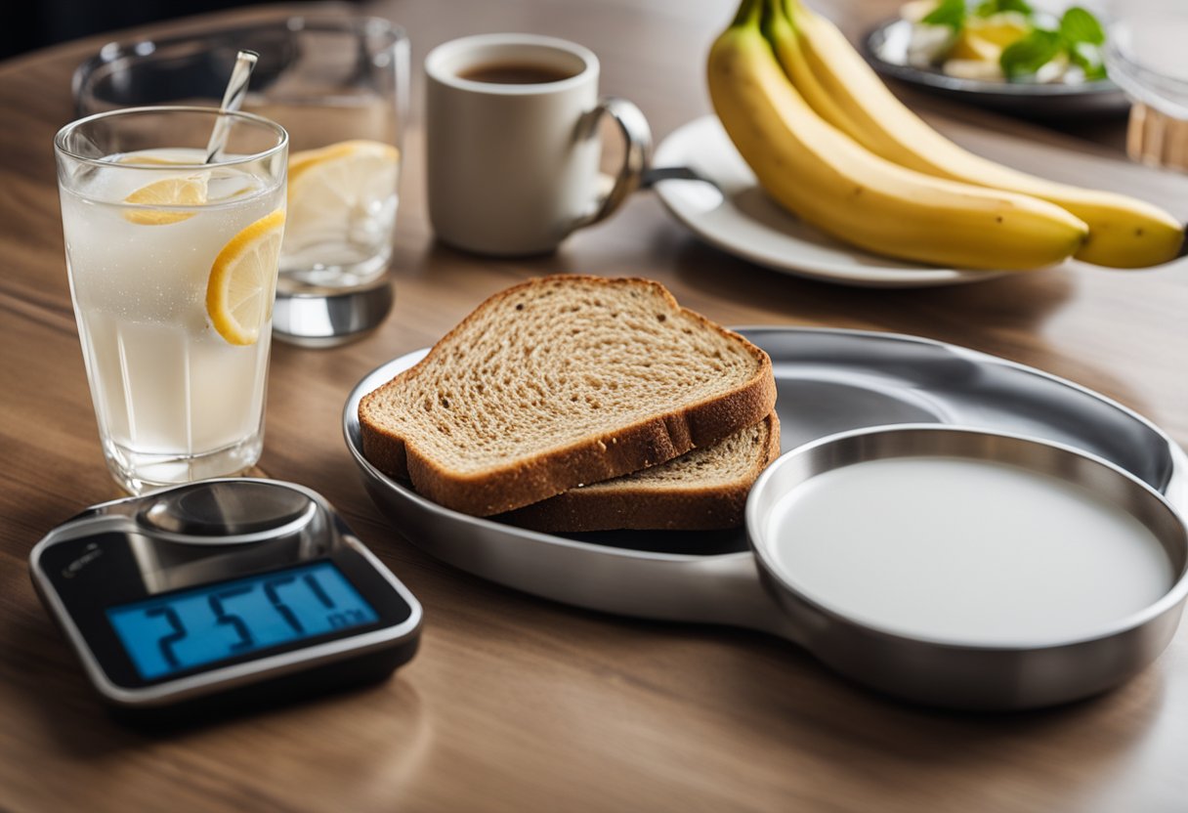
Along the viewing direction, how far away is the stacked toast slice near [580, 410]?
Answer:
About 0.616 metres.
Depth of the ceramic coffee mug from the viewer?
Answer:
Roughly 0.785 metres.
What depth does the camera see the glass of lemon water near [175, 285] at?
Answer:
About 0.577 metres.
